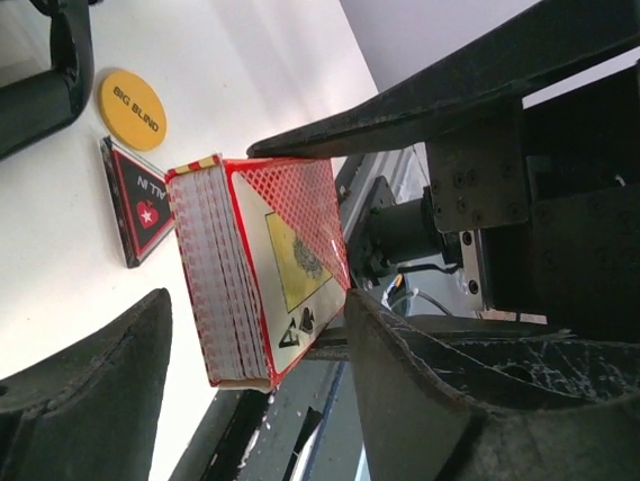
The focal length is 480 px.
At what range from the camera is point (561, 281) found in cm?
15.8

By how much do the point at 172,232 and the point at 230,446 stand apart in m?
0.130

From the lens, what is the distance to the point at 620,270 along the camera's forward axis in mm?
142

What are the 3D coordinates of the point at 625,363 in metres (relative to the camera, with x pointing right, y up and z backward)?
(0.074, -0.030, -0.127)

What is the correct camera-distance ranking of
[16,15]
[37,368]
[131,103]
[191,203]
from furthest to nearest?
[131,103]
[16,15]
[191,203]
[37,368]

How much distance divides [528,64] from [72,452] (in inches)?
5.54

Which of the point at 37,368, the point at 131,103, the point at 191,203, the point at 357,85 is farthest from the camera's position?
the point at 357,85

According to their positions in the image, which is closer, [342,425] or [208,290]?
[208,290]

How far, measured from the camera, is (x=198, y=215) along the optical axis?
0.440ft

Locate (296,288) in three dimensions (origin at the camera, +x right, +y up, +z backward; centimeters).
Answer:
(-0.8, -1.6, -15.8)

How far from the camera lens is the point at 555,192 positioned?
0.171 meters

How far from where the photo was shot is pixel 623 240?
0.460 ft

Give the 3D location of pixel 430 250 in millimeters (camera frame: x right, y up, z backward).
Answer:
(109, -10, -504)

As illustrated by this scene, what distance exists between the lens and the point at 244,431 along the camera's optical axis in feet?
0.961

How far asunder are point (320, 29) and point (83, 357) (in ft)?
1.827

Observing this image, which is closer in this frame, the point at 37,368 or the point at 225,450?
the point at 37,368

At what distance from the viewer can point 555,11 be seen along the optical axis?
0.133m

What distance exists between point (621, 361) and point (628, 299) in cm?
2.1

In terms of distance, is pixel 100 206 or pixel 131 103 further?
pixel 131 103

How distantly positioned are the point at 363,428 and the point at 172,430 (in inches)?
6.23

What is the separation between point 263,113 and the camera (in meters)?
0.410

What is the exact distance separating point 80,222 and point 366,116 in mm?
149

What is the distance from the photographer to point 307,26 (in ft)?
1.775
